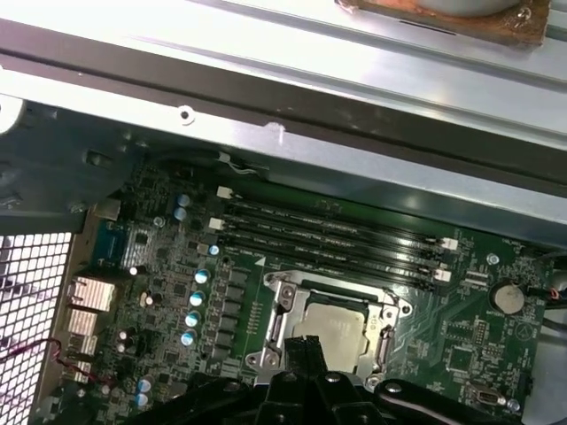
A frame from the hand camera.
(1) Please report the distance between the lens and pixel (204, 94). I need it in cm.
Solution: Roughly 8.8 cm.
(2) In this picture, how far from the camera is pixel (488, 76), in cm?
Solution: Close to 26.5 cm.
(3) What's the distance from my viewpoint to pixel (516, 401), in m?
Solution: The camera is 0.238 m from pixel (516, 401).
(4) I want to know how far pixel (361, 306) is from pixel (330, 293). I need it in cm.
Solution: Best guess: 2.2 cm.
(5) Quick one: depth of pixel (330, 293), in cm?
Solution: 23.2 cm or so.
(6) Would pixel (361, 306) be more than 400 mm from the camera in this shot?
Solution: No
